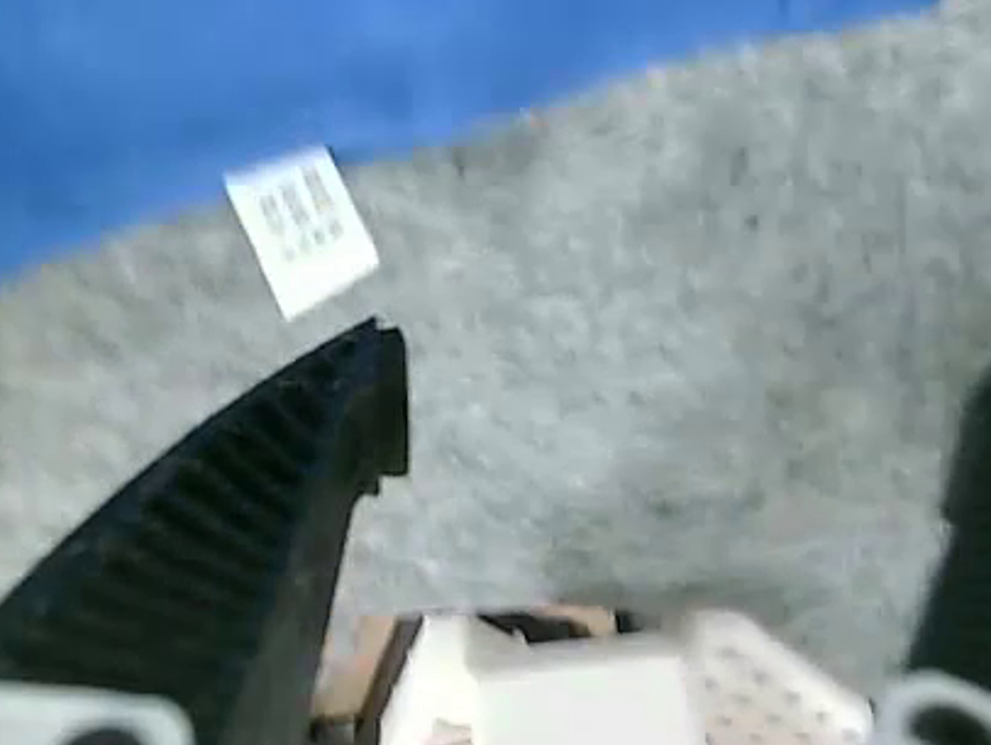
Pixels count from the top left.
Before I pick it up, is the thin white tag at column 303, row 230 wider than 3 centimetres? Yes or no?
no
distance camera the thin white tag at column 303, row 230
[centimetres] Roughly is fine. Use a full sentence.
The thin white tag at column 303, row 230 lies at roughly 17 centimetres from the camera.
